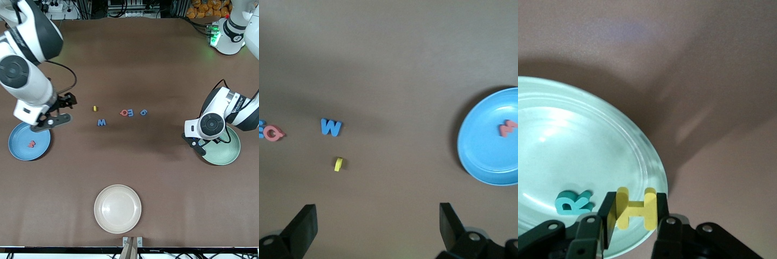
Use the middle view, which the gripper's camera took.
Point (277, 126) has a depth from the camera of 16.5 inches.
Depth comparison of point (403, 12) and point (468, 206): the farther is point (468, 206).
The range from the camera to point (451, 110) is 15.6 inches.
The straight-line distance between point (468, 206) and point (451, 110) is 9.0 inches.
